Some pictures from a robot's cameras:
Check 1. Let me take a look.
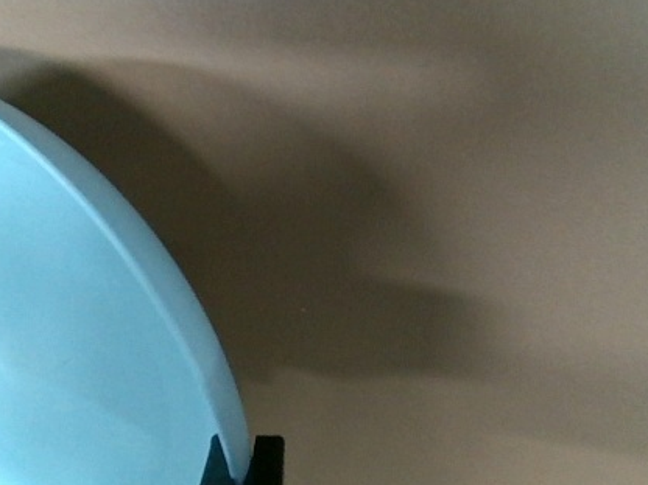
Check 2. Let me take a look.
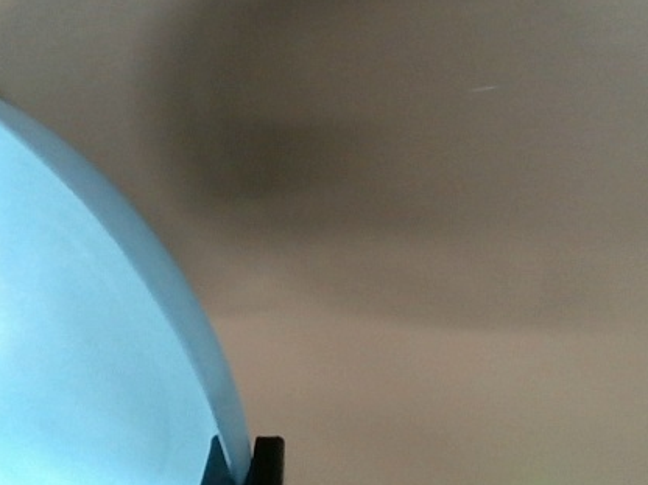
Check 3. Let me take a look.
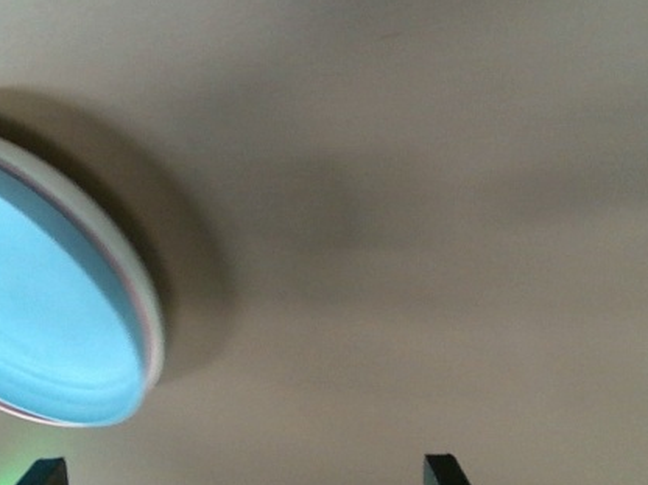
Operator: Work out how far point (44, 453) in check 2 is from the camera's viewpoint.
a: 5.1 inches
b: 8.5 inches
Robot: b
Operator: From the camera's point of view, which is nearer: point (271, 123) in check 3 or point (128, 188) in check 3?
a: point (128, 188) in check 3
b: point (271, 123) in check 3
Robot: b
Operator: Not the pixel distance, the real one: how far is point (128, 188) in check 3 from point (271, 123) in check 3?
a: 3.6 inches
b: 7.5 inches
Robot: a
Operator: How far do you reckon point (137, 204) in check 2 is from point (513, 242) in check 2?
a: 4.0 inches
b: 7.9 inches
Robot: b
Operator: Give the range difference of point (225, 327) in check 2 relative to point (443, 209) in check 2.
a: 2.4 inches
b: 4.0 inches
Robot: b
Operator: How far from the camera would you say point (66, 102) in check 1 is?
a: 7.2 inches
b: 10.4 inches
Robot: a
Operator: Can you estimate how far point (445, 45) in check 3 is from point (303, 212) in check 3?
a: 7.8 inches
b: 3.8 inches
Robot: b
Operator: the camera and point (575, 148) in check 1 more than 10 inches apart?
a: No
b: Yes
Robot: a
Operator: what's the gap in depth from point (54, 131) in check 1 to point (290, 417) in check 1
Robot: 1.1 inches
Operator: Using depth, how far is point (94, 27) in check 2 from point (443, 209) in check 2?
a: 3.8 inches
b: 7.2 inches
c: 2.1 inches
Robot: b
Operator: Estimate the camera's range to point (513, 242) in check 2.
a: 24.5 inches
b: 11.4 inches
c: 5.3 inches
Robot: b
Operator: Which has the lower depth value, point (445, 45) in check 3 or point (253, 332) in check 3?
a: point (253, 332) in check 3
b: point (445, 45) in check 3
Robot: b
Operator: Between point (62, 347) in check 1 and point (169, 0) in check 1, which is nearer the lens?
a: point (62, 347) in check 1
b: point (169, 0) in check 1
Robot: b
